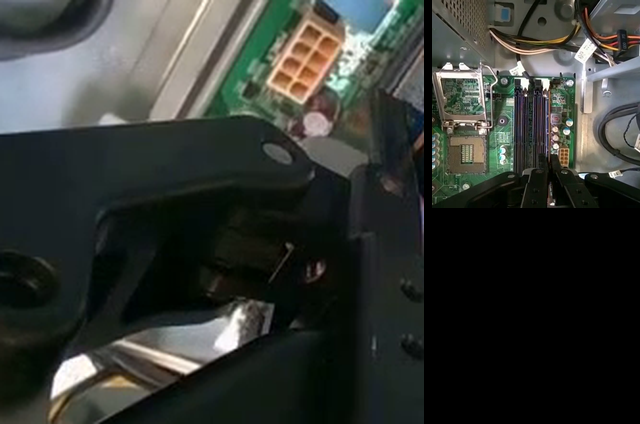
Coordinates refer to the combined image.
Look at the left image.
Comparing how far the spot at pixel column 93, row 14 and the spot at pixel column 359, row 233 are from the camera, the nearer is the spot at pixel column 359, row 233.
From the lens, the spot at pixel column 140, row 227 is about 94 mm away.
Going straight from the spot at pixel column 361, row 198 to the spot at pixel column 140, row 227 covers 36 mm.
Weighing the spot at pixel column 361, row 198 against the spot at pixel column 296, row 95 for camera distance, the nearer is the spot at pixel column 361, row 198.
